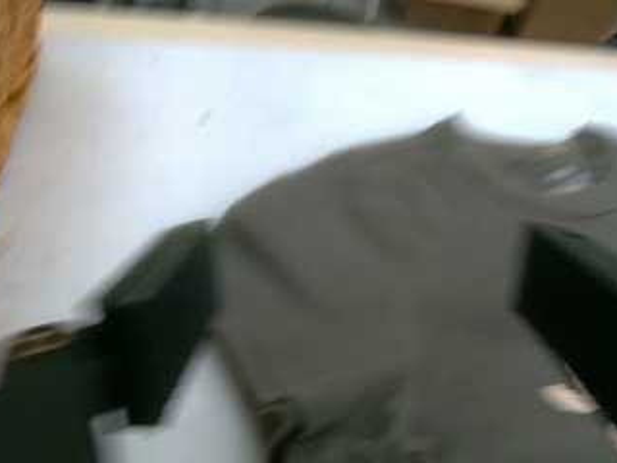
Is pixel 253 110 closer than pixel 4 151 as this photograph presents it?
No

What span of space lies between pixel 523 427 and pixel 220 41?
302mm

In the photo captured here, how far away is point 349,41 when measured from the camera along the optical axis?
1.136ft

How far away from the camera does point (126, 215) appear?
0.186 metres

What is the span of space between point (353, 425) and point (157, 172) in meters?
0.145

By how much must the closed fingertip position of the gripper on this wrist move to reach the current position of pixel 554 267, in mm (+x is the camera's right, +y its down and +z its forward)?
(34, -1, -32)

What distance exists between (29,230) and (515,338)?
8.06 inches

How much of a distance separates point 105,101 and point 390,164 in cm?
16.5

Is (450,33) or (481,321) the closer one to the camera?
(481,321)

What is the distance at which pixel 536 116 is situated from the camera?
305 millimetres

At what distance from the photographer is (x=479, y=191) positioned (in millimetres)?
233

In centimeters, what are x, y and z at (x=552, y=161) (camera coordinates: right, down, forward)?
(16.0, -4.6, 26.6)

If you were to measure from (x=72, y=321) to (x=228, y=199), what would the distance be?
8.3 centimetres

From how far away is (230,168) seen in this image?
216 millimetres

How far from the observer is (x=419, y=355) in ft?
0.524

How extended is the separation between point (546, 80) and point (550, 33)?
225.3cm

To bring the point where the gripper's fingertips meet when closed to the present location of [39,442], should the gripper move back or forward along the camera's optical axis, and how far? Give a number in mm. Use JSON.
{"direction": "back", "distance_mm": 66}

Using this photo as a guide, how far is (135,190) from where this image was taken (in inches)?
7.75

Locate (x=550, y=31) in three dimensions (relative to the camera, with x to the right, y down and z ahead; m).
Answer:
(1.263, -1.042, 2.117)

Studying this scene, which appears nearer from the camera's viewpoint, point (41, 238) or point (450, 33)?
point (41, 238)

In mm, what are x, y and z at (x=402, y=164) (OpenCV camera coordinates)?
(54, -38, 239)

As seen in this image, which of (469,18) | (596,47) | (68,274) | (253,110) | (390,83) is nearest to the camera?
(68,274)

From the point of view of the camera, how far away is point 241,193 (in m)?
0.205

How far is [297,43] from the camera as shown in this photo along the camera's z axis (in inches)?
12.93

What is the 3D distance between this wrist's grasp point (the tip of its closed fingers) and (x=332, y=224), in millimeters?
88

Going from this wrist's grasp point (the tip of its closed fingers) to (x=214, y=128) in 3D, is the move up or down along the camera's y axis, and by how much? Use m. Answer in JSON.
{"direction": "up", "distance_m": 0.065}

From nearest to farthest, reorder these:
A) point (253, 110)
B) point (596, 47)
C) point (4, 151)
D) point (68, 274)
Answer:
point (68, 274) → point (4, 151) → point (253, 110) → point (596, 47)
